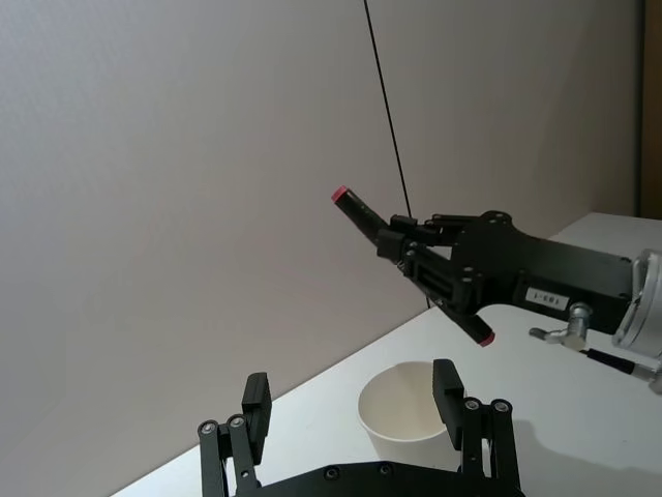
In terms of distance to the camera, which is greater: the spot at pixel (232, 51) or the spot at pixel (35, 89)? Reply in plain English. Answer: the spot at pixel (232, 51)
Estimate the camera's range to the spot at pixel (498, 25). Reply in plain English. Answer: Estimated at 25.3 inches.
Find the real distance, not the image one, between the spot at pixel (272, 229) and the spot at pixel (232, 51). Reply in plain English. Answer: I'd say 8.6 inches.
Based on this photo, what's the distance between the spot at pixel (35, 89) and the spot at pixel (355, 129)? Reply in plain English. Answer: That's roughly 14.5 inches.
